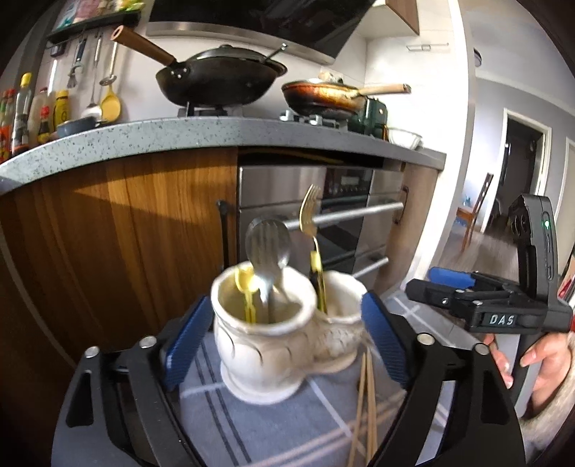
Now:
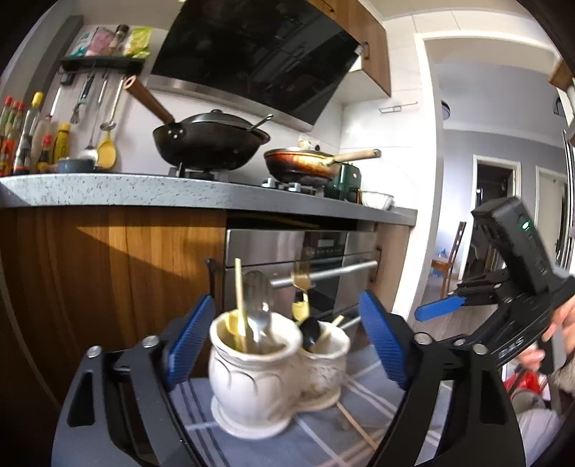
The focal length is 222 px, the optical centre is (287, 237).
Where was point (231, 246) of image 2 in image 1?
[245, 186]
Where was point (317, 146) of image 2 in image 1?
[340, 79]
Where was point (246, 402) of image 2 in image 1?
[253, 370]
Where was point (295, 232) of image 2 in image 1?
[317, 167]
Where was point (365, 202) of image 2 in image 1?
[392, 139]
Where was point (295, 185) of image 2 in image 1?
[317, 118]
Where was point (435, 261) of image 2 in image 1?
[460, 209]
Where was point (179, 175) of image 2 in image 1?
[186, 115]
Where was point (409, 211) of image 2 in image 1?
[438, 153]
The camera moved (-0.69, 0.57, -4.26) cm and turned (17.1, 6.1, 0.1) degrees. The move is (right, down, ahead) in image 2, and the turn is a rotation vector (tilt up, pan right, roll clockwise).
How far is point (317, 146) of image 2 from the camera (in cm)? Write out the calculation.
Same point in image 1: (340, 79)
Lens distortion: too large to triangulate
Estimated depth ≈ 128.5 cm
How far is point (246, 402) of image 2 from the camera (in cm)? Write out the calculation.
Same point in image 1: (253, 370)
Lens distortion: too large to triangulate
Estimated depth ≈ 15.9 cm
